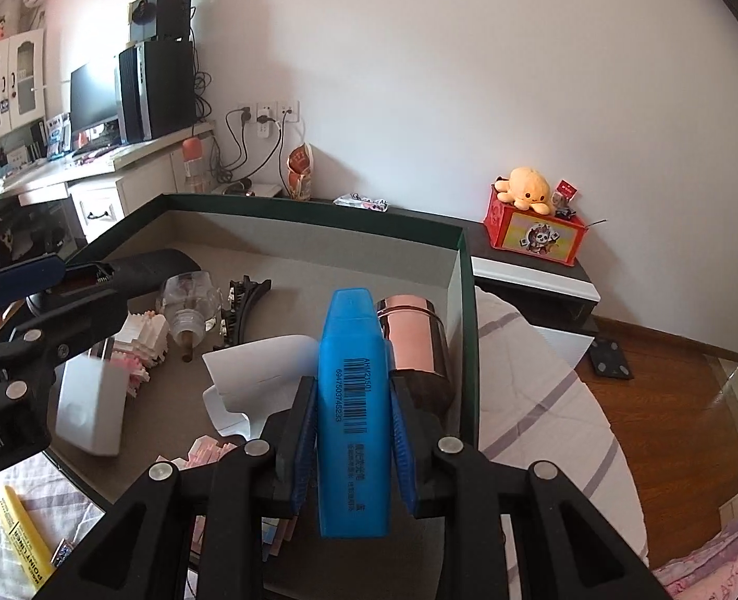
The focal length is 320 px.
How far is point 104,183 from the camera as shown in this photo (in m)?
0.662

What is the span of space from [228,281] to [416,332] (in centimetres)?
16.4

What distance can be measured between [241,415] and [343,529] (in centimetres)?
6.3

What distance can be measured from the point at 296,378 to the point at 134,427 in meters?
0.105

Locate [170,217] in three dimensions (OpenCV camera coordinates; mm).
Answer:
(-192, -82, 263)

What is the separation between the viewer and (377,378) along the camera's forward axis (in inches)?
4.21

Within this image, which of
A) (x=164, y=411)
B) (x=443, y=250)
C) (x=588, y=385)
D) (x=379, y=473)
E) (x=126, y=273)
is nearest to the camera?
(x=379, y=473)

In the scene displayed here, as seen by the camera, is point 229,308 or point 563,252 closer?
point 229,308

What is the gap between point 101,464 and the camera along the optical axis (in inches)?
4.23

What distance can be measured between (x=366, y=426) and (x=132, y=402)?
0.473 feet

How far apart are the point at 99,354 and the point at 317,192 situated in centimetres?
117.3

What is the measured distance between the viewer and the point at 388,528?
83 millimetres

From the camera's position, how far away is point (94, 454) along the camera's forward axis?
9.9cm

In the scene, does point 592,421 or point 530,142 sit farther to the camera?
point 530,142

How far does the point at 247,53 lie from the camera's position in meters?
0.873

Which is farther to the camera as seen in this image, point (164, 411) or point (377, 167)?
point (377, 167)

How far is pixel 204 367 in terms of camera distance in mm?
167

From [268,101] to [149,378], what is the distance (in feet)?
3.862

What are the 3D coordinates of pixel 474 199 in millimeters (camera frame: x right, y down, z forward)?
(398, -376, 1121)

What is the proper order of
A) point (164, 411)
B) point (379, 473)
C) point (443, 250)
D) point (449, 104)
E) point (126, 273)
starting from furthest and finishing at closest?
point (449, 104), point (443, 250), point (126, 273), point (164, 411), point (379, 473)

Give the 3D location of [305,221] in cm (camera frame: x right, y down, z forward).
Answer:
(-5.0, -6.2, 24.7)

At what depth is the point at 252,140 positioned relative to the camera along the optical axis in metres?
1.080

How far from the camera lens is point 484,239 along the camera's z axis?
1.046m
